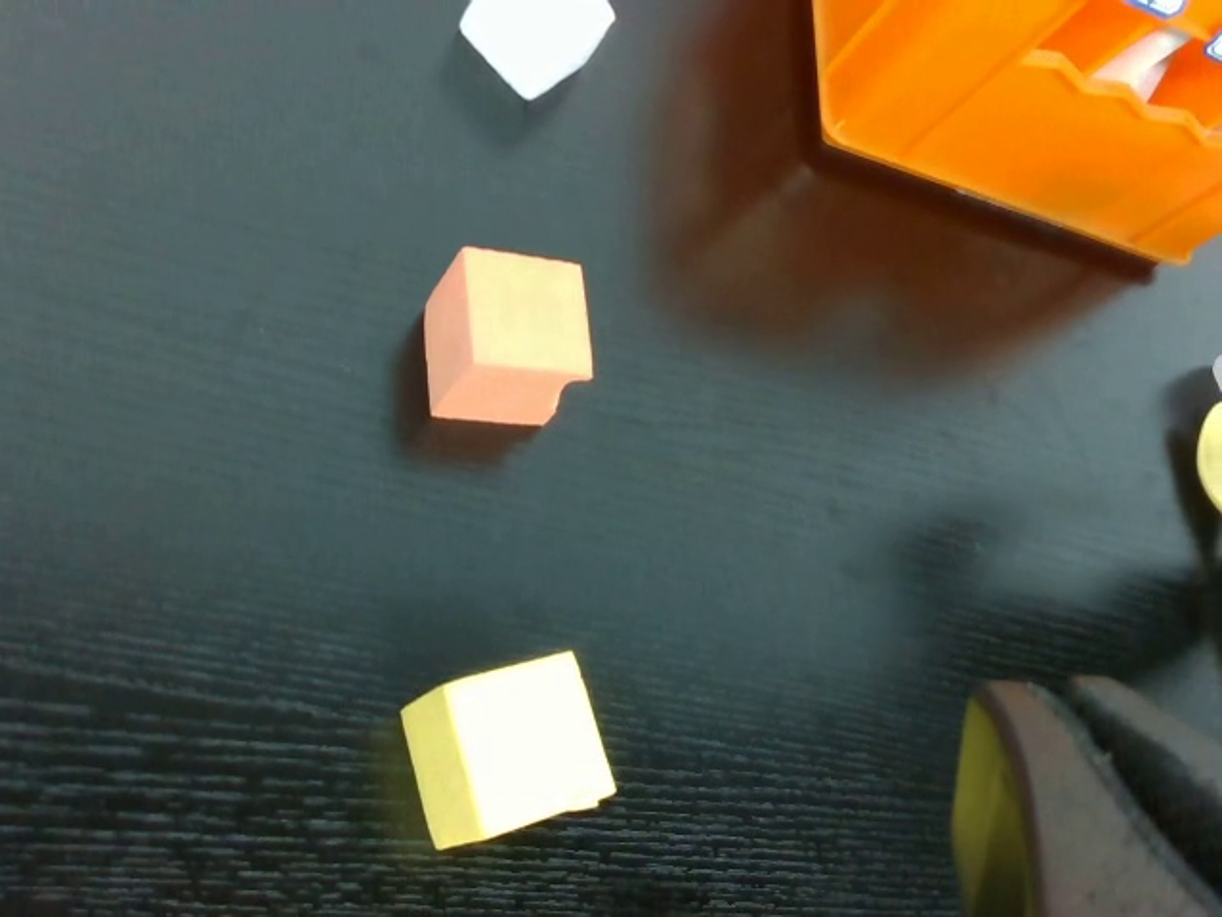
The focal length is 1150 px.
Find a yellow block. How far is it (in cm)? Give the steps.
Location: (506, 747)
Opposite edges: (416, 776), (597, 722)
Span in the image = √((597 - 416)² + (776 - 722)²) = 189 px
Physical span ≈ 4.9 cm
Distance from the camera = focal length · physical span / span in the image = 1150 · 4.9 / 189 = 29.8 cm
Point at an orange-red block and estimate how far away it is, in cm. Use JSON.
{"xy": [506, 335], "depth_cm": 32.2}
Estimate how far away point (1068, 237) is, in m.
0.526
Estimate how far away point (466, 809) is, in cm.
27.7
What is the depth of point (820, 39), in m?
0.482
